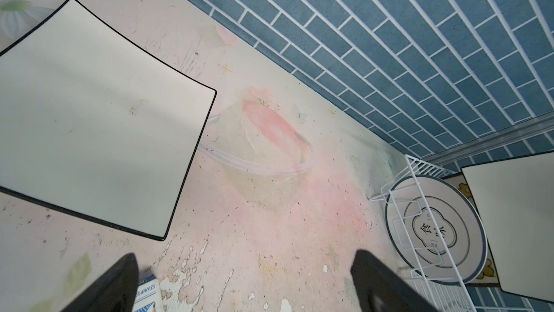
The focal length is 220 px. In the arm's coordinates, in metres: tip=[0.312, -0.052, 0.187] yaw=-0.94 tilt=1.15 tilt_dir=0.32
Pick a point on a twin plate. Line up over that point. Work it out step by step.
Twin plate: at (75, 123)
Where the gripper would land: (140, 280)
Offset right in the image ≈ -0.102 m
Offset up in the image ≈ 0.138 m
Image right, in the arm's axes = (cos(yaw), sin(yaw)) = (cos(-0.94), sin(-0.94)) = (0.590, -0.808)
Image up, in the arm's axes = (-sin(yaw), cos(yaw)) = (0.808, 0.590)
Move = offset right × image right + offset up × image up = -0.102 × (0.590, -0.808) + 0.138 × (0.808, 0.590) = (0.051, 0.164) m
Target = tip + move = (0.312, -0.052) + (0.051, 0.164) = (0.363, 0.112) m
Length of the move = √(0.051² + 0.164²) = 0.172 m
Lined up before the move (within 0.02 m)? 0.172 ≥ 0.02, so no
